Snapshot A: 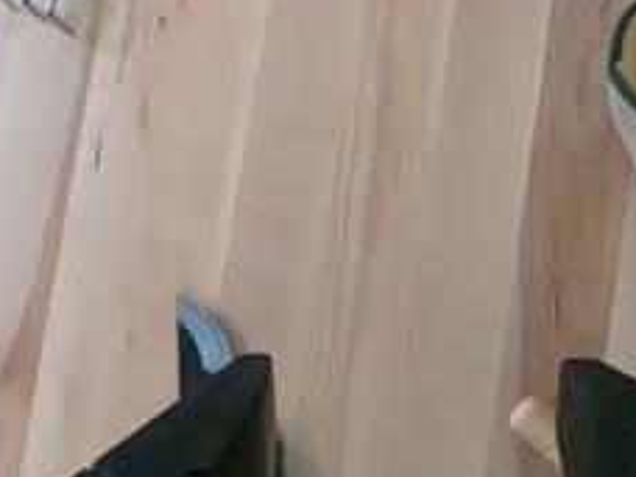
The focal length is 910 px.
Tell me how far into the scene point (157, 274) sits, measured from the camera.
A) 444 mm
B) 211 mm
A
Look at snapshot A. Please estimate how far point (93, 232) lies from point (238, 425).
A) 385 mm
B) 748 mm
A
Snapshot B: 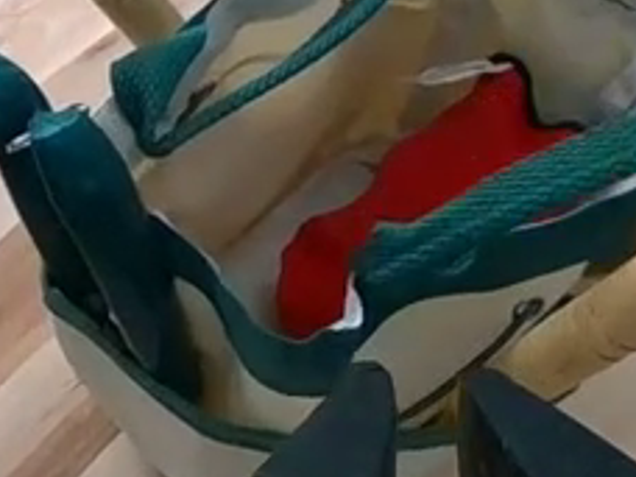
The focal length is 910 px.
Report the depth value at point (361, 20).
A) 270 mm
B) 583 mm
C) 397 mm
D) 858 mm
A
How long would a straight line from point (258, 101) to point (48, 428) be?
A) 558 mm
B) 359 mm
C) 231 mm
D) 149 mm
D
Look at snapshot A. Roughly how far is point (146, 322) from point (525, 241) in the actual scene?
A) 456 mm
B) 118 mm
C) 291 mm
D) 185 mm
D
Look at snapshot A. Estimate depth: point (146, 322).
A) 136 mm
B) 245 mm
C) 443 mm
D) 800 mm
C
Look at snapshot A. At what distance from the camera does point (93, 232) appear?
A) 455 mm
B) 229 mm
A
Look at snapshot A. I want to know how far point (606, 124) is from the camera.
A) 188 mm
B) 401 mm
B
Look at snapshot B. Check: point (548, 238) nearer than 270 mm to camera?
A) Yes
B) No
A
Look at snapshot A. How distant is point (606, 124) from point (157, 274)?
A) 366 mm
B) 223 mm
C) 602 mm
B
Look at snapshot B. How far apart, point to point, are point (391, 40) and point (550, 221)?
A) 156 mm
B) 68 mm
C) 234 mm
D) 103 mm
D
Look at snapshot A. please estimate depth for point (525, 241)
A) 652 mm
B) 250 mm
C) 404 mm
C
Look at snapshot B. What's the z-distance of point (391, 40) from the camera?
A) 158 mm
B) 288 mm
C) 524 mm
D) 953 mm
B
